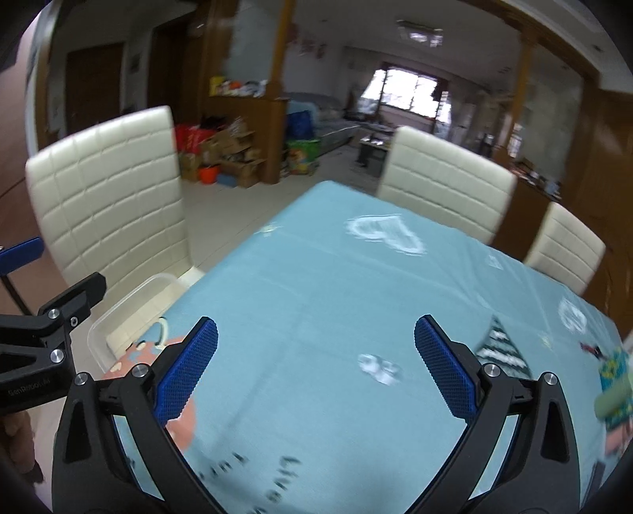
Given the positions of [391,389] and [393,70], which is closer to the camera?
[391,389]

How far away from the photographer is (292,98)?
130.61 inches

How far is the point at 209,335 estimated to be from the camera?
10.1 centimetres

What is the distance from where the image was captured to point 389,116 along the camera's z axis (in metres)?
4.83

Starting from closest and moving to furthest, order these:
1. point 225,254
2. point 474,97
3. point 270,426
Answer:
point 270,426 < point 225,254 < point 474,97

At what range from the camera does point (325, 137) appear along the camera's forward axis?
3065 millimetres

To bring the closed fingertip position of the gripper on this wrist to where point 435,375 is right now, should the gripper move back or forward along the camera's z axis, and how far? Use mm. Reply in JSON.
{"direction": "back", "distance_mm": 44}

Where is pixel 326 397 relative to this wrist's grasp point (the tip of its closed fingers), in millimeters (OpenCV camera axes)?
(10, 110, 88)

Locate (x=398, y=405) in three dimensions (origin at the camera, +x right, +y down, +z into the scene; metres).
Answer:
(0.089, 0.163, 0.215)

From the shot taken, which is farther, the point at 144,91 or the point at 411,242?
the point at 144,91

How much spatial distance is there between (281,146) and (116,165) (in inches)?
79.08

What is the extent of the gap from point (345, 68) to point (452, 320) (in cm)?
599.3

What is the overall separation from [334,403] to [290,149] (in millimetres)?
2581

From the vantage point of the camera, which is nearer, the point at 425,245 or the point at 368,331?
the point at 368,331

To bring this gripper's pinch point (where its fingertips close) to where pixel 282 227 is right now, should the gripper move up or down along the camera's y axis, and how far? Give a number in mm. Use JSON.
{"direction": "up", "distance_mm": 83}

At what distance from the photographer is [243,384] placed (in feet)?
0.70

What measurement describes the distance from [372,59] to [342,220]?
18.758 feet

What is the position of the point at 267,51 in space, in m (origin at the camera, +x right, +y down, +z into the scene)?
(-0.489, -2.056, 1.812)

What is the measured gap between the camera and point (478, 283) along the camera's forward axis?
40.2 centimetres

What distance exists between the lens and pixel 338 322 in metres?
0.29

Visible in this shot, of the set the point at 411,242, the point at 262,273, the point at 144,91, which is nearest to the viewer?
the point at 262,273

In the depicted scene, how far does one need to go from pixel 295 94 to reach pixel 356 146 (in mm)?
1455

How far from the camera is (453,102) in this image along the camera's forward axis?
12.775 ft

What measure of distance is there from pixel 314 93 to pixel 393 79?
1982mm

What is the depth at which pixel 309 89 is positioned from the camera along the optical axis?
3784mm

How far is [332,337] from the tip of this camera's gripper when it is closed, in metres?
0.16

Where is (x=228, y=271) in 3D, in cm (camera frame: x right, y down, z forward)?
(-12.4, 2.6, 33.2)
